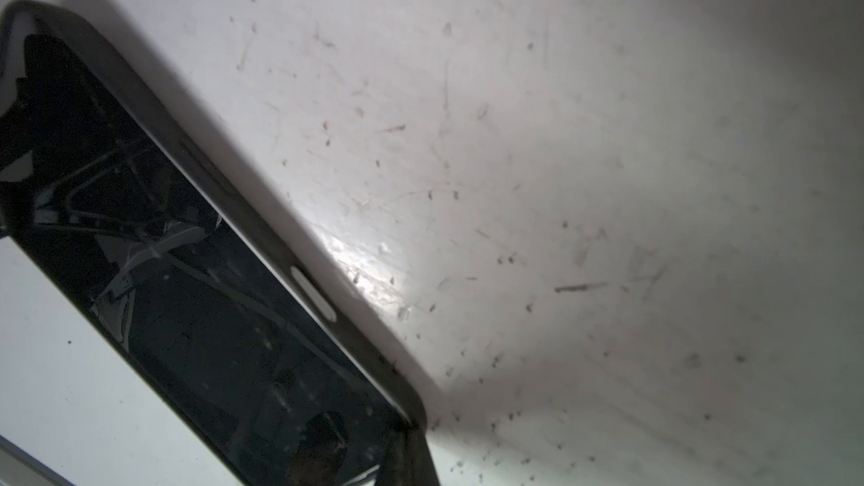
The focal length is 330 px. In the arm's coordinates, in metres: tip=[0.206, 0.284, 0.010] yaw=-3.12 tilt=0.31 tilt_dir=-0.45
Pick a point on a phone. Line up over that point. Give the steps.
Phone: pixel (141, 232)
Where the gripper would land: (409, 424)
Gap right in the picture ~ -0.072 m
Gap up in the picture ~ 0.057 m
Picture right, in the arm's axes = (cos(yaw), sin(yaw)) = (cos(-3.12), sin(-3.12)) = (-1.000, -0.022)
Picture up, in the arm's axes = (-sin(yaw), cos(yaw)) = (0.022, -1.000)
Move = gap right * picture right + gap up * picture up = -0.072 * (-1.000, -0.022) + 0.057 * (0.022, -1.000) = (0.073, -0.055) m
Target = tip + move = (0.206, 0.284) + (0.073, -0.055) = (0.279, 0.229) m
Distance to move = sqrt(0.073**2 + (-0.055)**2) = 0.091 m
Lined up to begin with (within 0.02 m)? 0.091 >= 0.02, so no
